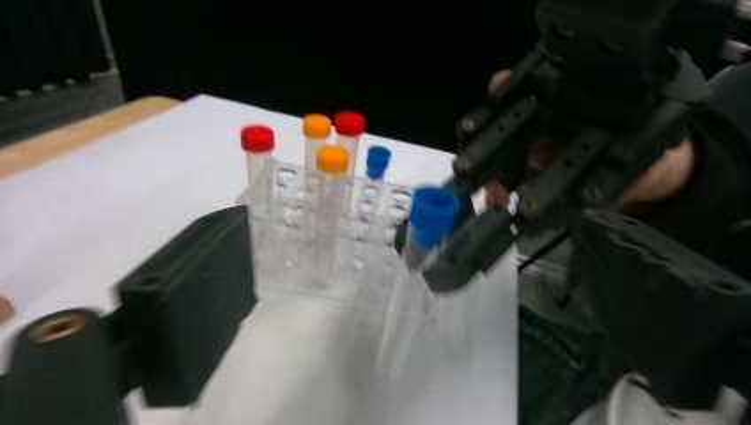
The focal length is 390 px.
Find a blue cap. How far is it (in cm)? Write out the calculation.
Location: (434, 211)
Opposite edges: (427, 246), (439, 189)
Size in the image = √((439 - 427)² + (246 - 189)²) = 58 px
True size ≈ 2.1 cm
Depth = focal length · true size / size in the image = 390 · 2.1 / 58 = 14.1 cm
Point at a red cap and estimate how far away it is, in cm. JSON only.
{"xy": [257, 137], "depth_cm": 24.0}
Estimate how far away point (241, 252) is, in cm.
9.0
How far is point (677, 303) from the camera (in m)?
0.061
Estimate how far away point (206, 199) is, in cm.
39.0
